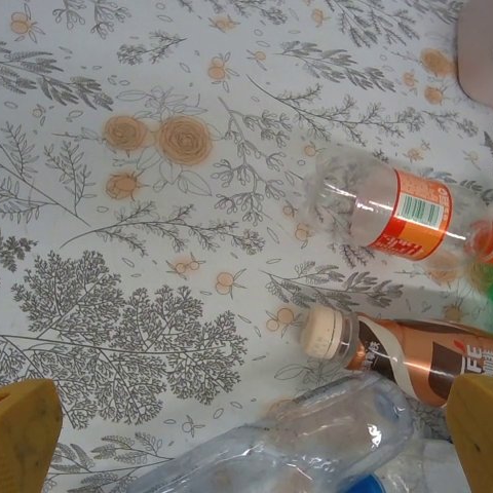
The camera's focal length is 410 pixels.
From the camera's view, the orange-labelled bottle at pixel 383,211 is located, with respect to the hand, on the right.
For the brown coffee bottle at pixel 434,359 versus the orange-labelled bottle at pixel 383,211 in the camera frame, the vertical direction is down.
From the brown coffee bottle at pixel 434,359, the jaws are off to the left as seen in the photo.
